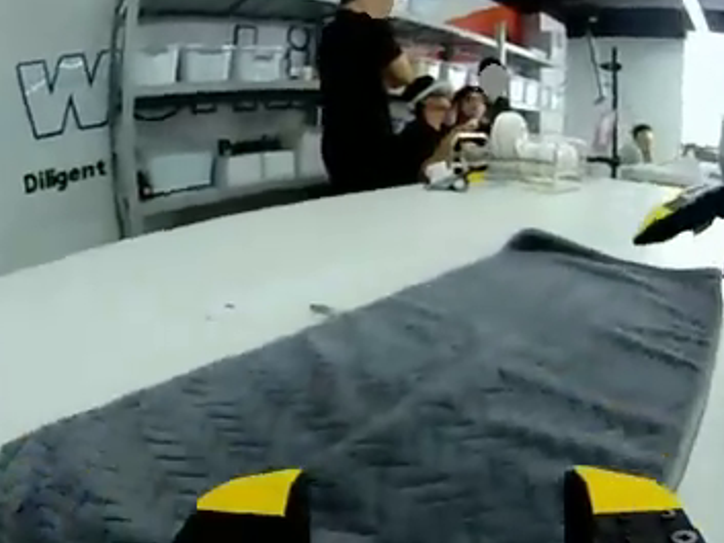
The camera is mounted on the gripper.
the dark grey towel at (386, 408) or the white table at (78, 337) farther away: white table
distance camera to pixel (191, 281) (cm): 57.9
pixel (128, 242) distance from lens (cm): 85.8
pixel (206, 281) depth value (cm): 57.4
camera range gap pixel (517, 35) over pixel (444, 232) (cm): 372.4
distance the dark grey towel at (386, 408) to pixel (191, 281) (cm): 40.4
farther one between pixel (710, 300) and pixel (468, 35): pixel (468, 35)
